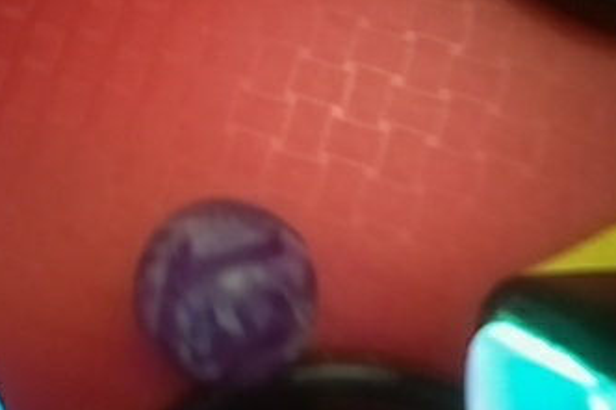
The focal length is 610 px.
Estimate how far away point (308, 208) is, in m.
0.109
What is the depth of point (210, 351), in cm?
8.6
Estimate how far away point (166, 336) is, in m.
0.088
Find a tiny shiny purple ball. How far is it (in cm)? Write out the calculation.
Pixel: (225, 292)
Edge pixels: (226, 201), (226, 384)
Size in the image = 384 - 201 = 183 px
True size: about 2.7 cm
Distance from the camera = focal length * true size / size in the image = 610 * 2.7 / 183 = 9.0 cm
